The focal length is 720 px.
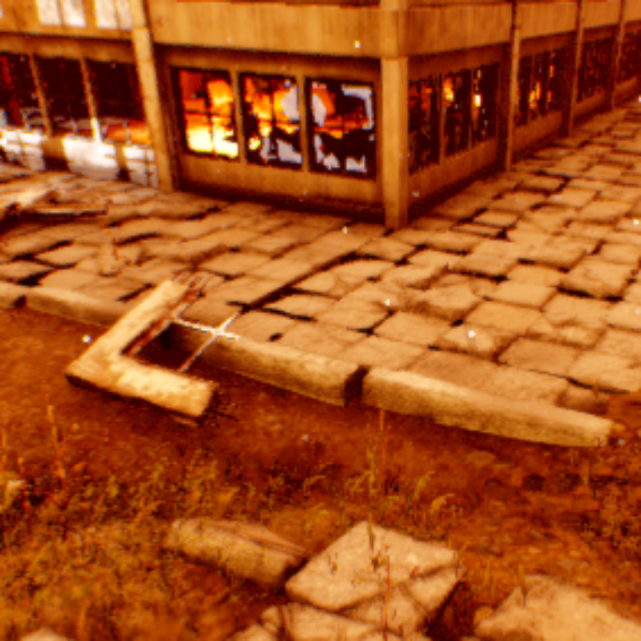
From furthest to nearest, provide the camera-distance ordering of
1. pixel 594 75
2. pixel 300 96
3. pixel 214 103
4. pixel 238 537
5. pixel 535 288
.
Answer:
pixel 594 75
pixel 214 103
pixel 300 96
pixel 535 288
pixel 238 537

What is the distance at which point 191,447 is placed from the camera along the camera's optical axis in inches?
284

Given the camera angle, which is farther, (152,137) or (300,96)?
(152,137)

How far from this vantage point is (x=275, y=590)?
412 centimetres

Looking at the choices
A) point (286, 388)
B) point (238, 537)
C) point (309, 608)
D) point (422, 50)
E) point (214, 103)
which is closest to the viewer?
point (309, 608)

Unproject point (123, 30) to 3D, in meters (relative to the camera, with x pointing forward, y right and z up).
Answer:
(14.46, -3.38, 5.13)

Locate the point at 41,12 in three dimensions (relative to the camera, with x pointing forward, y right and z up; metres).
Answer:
(15.43, -5.06, 5.70)

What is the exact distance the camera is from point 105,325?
9530 mm

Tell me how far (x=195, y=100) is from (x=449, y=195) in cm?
955

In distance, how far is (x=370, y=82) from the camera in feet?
39.8

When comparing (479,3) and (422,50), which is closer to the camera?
(422,50)

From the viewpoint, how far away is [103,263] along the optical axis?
11.4 m

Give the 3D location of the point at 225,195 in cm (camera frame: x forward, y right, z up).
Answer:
(1473, -169, 231)

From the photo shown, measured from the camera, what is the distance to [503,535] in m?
4.98

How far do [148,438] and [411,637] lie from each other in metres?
4.39

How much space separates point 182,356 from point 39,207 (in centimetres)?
583

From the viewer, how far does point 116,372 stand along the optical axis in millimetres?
7939

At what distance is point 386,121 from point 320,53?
151 centimetres

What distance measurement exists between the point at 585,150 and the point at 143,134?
36.6 feet

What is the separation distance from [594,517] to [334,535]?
6.79 ft

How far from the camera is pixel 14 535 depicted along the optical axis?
15.2 ft

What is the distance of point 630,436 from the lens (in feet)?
20.6

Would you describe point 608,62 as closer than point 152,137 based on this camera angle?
No
